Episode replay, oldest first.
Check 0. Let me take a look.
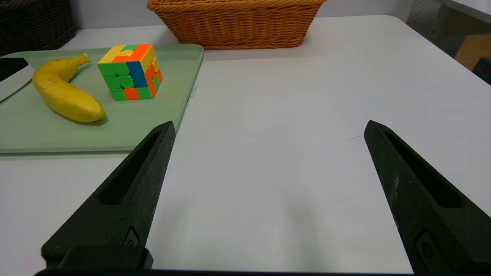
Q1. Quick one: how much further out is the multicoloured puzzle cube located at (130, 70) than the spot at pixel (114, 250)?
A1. Approximately 25.1 centimetres.

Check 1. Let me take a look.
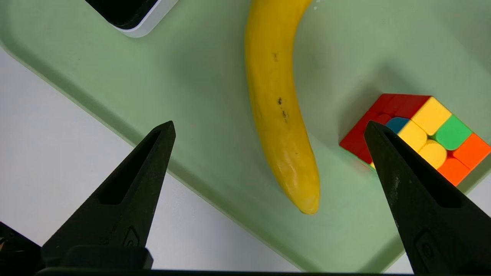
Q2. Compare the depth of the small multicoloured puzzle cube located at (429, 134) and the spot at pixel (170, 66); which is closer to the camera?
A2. The small multicoloured puzzle cube located at (429, 134).

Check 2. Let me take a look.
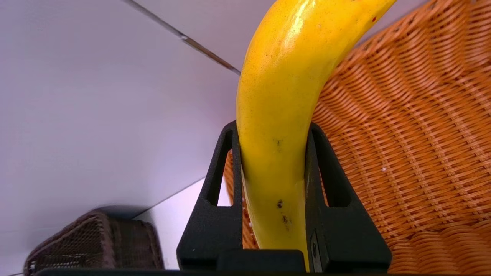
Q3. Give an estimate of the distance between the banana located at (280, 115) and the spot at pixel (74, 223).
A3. Approximately 43.9 centimetres.

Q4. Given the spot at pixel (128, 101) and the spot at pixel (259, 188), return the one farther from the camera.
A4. The spot at pixel (128, 101).

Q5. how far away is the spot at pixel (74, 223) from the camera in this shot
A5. Approximately 39.2 centimetres.

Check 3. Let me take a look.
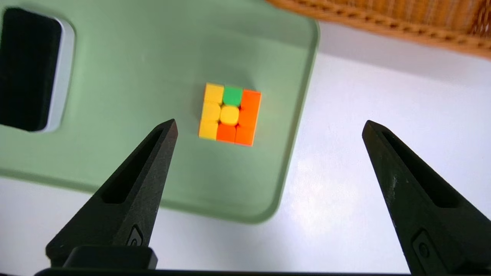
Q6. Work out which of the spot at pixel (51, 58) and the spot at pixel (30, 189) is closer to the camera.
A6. The spot at pixel (51, 58).

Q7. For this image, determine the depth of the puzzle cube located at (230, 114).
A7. Approximately 25.4 centimetres.

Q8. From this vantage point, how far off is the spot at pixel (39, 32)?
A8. Approximately 26.1 centimetres.

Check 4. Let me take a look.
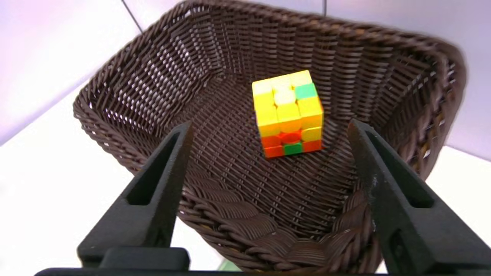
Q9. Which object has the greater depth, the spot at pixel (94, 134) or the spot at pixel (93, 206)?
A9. The spot at pixel (93, 206).

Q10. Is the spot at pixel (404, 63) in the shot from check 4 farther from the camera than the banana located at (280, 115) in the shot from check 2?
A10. Yes.

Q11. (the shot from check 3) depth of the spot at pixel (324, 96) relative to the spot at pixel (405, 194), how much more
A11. Approximately 22.8 centimetres.

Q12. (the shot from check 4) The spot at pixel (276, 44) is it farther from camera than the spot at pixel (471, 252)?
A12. Yes.

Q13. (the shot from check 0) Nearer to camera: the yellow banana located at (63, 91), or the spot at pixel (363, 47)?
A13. The yellow banana located at (63, 91).

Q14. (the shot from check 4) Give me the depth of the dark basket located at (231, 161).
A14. Approximately 27.6 centimetres.

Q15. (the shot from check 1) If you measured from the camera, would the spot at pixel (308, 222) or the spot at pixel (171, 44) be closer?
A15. The spot at pixel (171, 44).

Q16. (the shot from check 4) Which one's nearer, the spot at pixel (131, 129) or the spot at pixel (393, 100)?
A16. The spot at pixel (393, 100).

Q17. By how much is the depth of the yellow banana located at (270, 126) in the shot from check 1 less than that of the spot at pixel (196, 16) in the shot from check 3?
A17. 12.0 centimetres.

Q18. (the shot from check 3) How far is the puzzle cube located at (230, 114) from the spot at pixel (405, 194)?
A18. Approximately 18.9 centimetres.

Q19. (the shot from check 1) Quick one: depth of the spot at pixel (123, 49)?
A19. Approximately 19.4 centimetres.

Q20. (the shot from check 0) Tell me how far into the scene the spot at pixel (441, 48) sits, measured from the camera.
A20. Approximately 90.4 centimetres.

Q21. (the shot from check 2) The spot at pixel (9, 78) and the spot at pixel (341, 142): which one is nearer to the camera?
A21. The spot at pixel (9, 78).

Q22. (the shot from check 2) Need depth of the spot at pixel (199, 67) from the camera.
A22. Approximately 19.3 centimetres.

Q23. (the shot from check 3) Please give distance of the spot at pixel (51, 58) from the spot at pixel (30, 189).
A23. Approximately 17.2 centimetres.

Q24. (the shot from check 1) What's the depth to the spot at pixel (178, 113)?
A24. Approximately 20.4 centimetres.

